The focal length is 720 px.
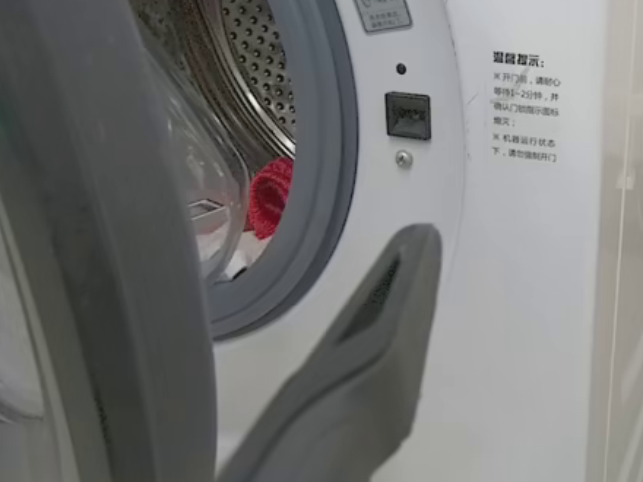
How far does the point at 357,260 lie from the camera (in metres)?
0.39

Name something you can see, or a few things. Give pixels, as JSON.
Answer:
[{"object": "grey rubber ring", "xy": [335, 43]}]

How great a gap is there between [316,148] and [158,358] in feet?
0.56

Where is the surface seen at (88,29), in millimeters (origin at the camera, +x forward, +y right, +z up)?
(194, -56, 52)

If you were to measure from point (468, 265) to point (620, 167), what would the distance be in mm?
83

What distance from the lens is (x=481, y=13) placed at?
0.28 metres

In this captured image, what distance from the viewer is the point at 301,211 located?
39.0cm

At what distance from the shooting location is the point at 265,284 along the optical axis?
0.43 meters

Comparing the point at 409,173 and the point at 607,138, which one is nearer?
the point at 607,138

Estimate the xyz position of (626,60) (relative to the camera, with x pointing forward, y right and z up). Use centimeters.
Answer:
(27.4, 12.2, 7.4)

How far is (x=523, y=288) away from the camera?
1.049 feet

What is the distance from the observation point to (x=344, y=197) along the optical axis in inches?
14.86

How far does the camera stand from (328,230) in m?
0.39

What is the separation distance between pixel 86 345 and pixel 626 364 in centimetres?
29.2

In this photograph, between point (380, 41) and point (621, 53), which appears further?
point (380, 41)

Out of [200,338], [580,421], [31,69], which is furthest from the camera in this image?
[580,421]

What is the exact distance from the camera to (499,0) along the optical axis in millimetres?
268

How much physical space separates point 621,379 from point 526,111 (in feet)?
0.62
